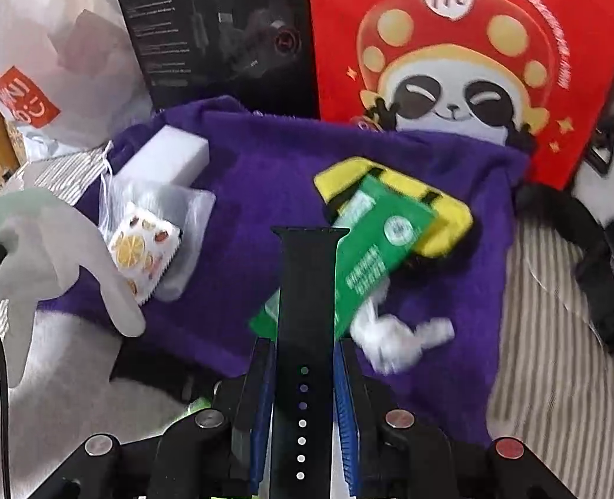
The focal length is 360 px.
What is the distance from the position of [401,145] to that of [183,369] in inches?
8.98

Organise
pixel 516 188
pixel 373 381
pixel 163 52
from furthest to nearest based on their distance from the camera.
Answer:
1. pixel 163 52
2. pixel 516 188
3. pixel 373 381

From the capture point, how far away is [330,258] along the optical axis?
141 mm

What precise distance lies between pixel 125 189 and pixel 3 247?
0.138m

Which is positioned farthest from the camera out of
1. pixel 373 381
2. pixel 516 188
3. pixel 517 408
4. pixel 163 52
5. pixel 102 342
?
pixel 163 52

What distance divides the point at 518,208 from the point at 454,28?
0.479ft

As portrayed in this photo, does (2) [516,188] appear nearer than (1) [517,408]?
No

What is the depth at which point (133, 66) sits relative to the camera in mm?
347

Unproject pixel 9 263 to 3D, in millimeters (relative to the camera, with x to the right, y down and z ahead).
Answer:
(-146, 6, 134)

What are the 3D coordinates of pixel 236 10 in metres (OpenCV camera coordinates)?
(-0.060, -0.204, 0.257)

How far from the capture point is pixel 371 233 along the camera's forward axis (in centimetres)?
21.9

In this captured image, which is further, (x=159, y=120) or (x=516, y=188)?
(x=159, y=120)

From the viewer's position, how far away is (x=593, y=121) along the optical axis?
19.3cm

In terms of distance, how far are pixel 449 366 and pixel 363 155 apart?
18.1 centimetres

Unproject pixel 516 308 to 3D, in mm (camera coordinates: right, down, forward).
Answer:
(144, 40, 217)

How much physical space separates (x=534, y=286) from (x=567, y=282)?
3.3 centimetres

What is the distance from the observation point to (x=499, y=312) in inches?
7.13

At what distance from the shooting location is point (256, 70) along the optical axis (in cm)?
30.2

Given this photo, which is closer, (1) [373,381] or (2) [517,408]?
(1) [373,381]

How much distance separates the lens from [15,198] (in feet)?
0.501

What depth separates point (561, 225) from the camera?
0.817 feet

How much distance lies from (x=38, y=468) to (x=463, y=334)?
300mm

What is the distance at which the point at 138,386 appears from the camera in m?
0.206
